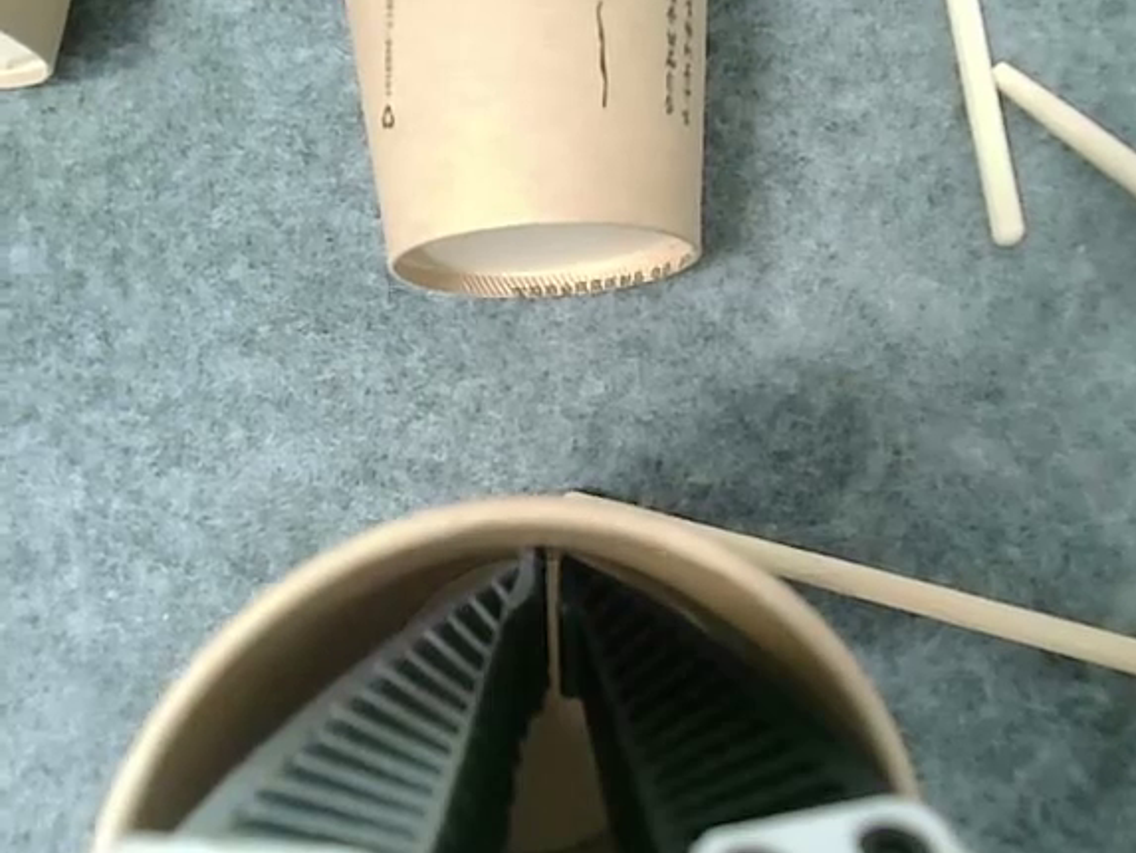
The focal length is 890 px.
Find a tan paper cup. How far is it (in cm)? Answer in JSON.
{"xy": [530, 76], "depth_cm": 12.5}
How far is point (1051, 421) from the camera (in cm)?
16.1
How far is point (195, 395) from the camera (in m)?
0.184
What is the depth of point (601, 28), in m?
0.127
